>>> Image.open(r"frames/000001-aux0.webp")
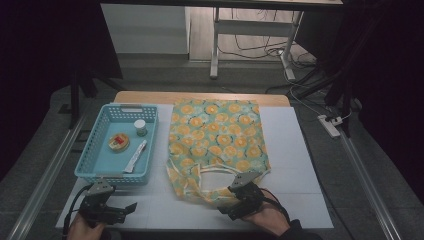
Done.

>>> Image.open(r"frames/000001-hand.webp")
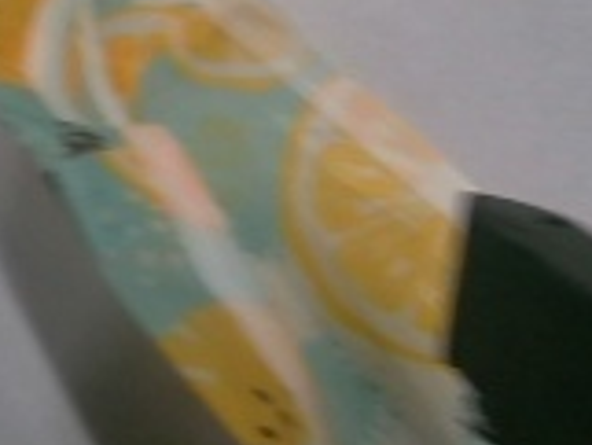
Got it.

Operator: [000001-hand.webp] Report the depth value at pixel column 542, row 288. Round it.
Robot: 8 centimetres
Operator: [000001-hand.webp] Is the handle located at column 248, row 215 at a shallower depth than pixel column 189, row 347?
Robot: no
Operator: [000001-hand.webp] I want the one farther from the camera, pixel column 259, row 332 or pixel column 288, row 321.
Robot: pixel column 288, row 321
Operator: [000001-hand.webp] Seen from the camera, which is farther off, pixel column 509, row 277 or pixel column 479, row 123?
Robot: pixel column 479, row 123
